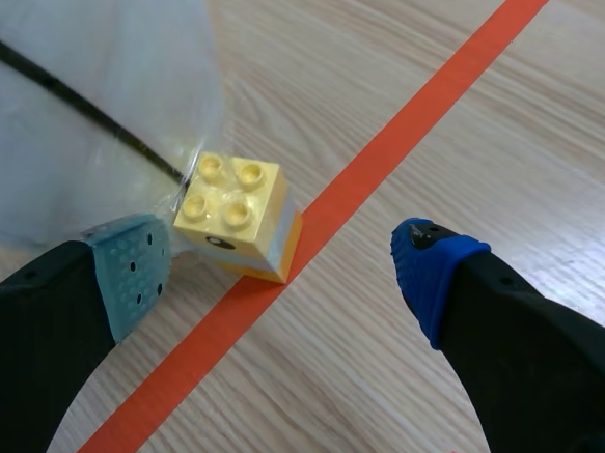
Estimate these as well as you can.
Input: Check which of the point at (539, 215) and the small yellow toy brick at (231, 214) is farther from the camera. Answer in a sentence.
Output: The point at (539, 215) is the more distant one.
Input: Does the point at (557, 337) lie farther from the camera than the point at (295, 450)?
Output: no
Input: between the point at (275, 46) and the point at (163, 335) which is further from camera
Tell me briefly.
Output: Probably the point at (275, 46).
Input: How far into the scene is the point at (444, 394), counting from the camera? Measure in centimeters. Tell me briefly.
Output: Depth: 16.8 cm.
